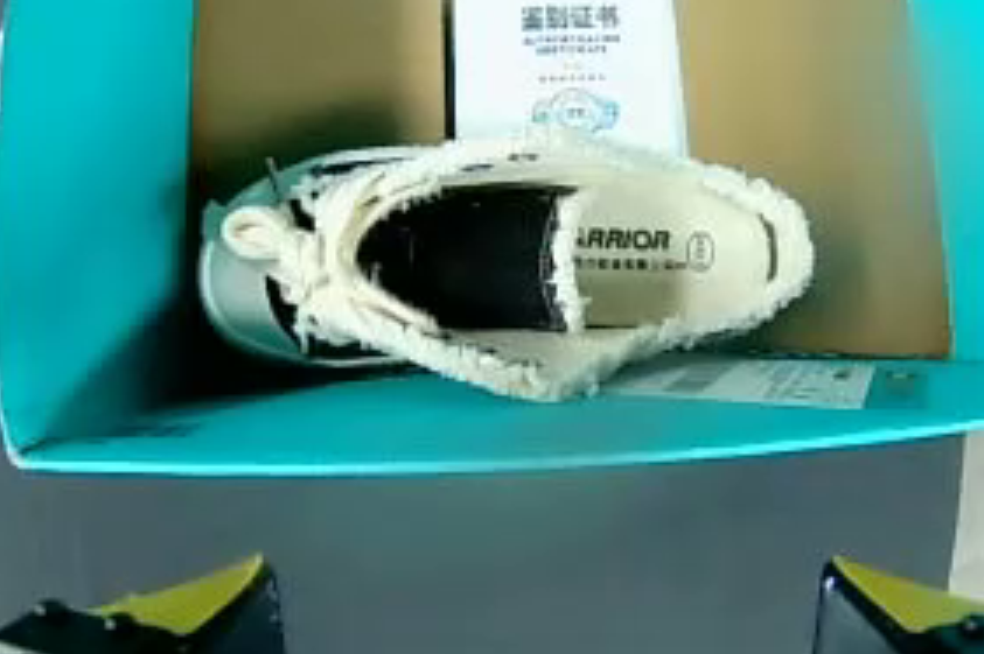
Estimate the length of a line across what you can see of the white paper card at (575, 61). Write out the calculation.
Actual span ~ 11.2 cm
Edge pixels: (449, 61), (677, 61)
Apparent span = 677 - 449 = 228 px
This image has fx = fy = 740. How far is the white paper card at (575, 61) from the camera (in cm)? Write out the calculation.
Depth = focal length * actual span / apparent span = 740 * 11.2 / 228 = 36.4 cm
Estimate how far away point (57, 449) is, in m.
0.202
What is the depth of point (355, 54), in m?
0.344
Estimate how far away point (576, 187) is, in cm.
27.8
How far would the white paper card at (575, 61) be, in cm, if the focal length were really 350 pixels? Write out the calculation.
Depth = focal length * actual span / apparent span = 350 * 11.2 / 228 = 17.2 cm
